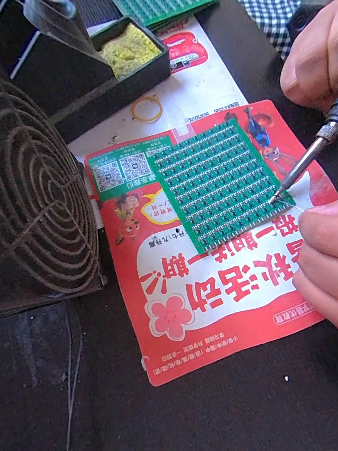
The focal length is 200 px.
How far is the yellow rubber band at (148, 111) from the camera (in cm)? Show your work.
Endpoints: (130, 109), (163, 109)
True size ≈ 3.4 cm
Size in pixels = 163 - 130 = 33 px
Distance = focal length · true size / size in pixels = 200 · 3.4 / 33 = 20.6 cm
